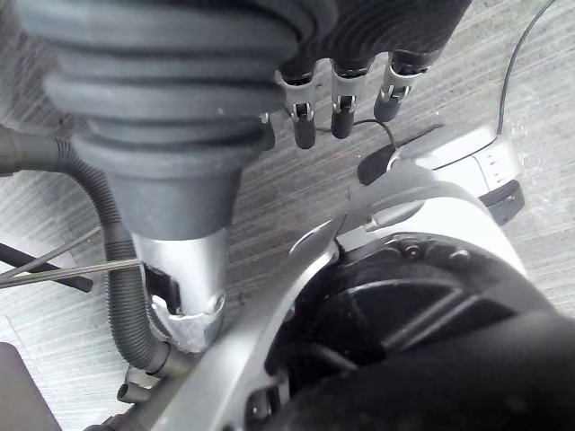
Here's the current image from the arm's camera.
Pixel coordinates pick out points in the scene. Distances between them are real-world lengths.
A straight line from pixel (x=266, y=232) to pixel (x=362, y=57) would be 676 millimeters long.
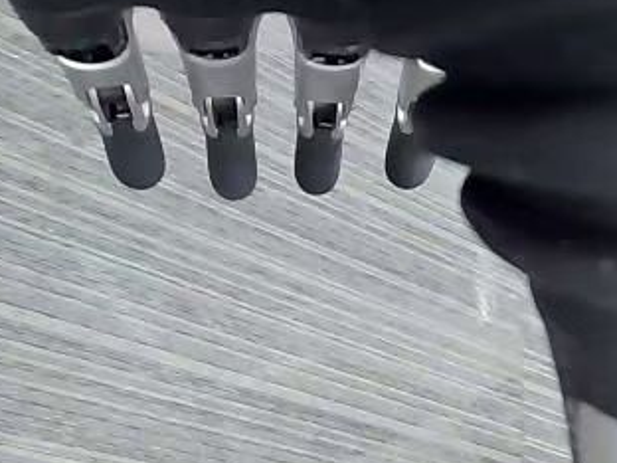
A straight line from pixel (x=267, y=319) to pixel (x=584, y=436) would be 643 millimeters long.
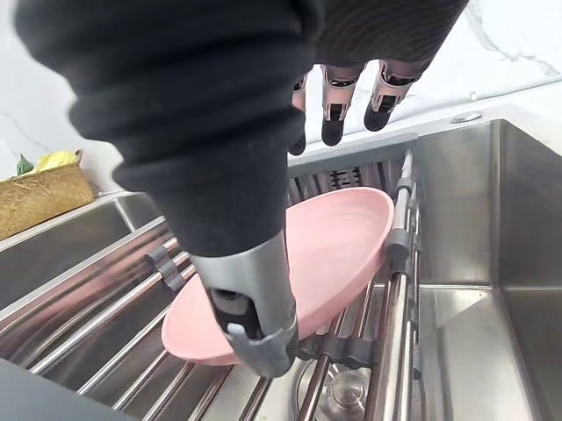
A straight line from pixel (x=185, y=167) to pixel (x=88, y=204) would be 614 millimeters long.
